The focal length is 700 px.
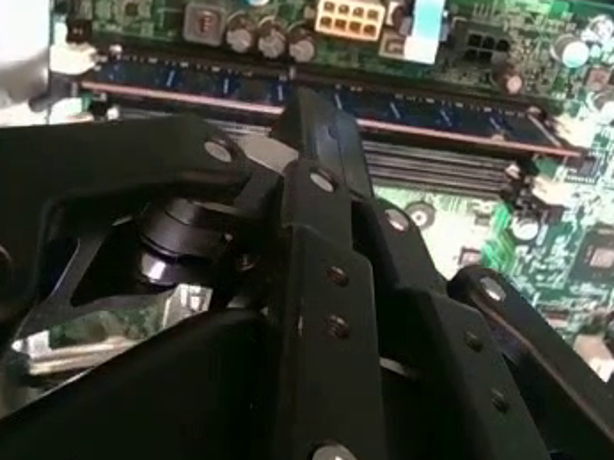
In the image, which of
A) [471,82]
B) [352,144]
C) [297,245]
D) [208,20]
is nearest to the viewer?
[297,245]

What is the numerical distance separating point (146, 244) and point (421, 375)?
0.043 meters

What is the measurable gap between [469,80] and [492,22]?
0.063 feet

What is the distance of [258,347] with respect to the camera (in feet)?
0.279

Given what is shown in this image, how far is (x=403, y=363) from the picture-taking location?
0.314 feet

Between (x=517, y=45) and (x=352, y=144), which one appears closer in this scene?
(x=352, y=144)

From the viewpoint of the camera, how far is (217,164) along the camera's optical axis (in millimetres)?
106

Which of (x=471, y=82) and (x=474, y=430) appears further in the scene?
(x=471, y=82)

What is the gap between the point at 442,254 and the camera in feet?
0.824

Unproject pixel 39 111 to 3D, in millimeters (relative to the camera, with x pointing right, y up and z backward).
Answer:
(-81, 36, -209)

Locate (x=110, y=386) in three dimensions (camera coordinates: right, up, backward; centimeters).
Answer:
(-2.0, -1.5, -7.1)

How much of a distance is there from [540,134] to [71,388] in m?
0.163

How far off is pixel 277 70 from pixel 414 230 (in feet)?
0.292

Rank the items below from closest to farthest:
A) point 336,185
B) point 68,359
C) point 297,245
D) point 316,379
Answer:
1. point 316,379
2. point 297,245
3. point 336,185
4. point 68,359

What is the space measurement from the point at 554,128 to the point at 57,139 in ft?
0.524

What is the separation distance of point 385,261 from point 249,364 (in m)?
0.036

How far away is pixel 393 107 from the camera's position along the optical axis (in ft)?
0.640

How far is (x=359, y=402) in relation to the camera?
0.243 ft

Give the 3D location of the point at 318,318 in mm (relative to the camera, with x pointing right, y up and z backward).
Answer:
(1, -10, -83)

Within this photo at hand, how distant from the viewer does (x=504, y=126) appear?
7.76 inches

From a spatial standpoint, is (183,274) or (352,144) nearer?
(183,274)

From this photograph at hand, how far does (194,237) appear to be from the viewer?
0.344 ft

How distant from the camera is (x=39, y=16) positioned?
0.205 meters
